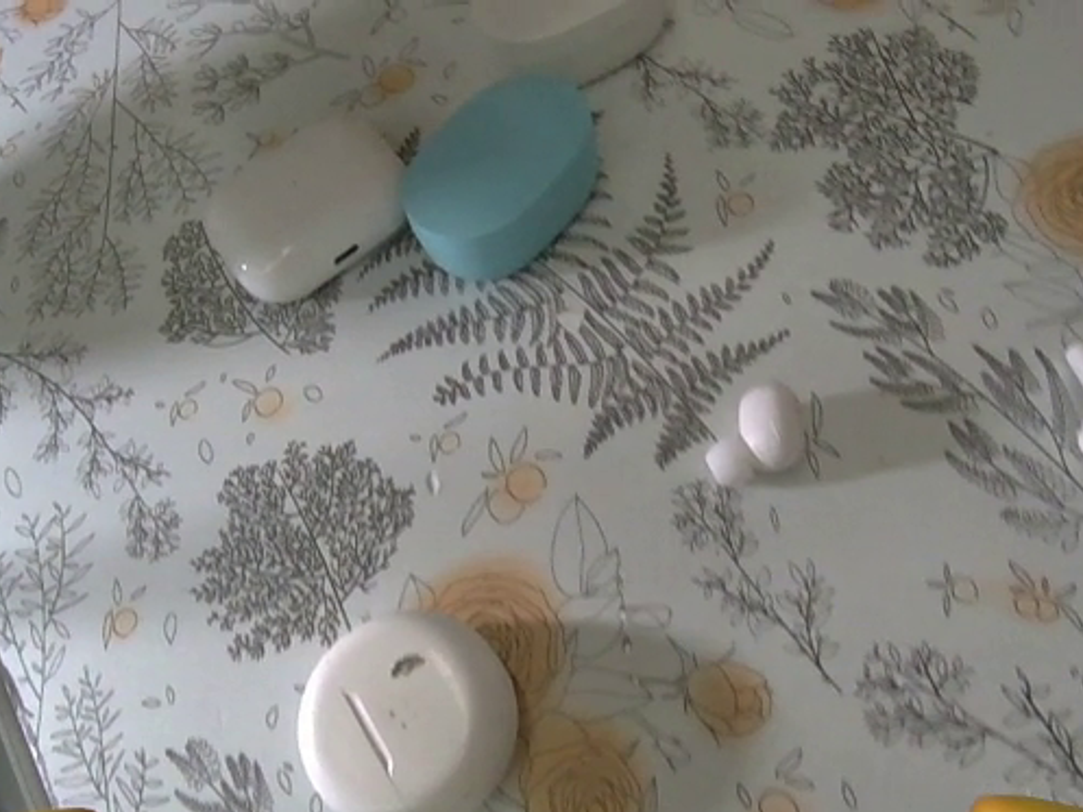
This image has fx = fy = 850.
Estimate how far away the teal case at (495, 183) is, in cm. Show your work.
Physical span ≈ 6.0 cm
Endpoints: (427, 252), (582, 97)
Span in pixels = sqrt((582 - 427)^2 + (252 - 97)^2) = 219 px
Depth = focal length * physical span / span in pixels = 850 * 6.0 / 219 = 23.3 cm
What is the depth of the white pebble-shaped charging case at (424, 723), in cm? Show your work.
Physical span ≈ 4.8 cm
Endpoints: (299, 723), (517, 723)
Span in pixels = 517 - 299 = 218 px
Depth = focal length * physical span / span in pixels = 850 * 4.8 / 218 = 18.7 cm
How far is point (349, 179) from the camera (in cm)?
24.5
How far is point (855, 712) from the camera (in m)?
0.184
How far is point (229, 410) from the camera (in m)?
0.246
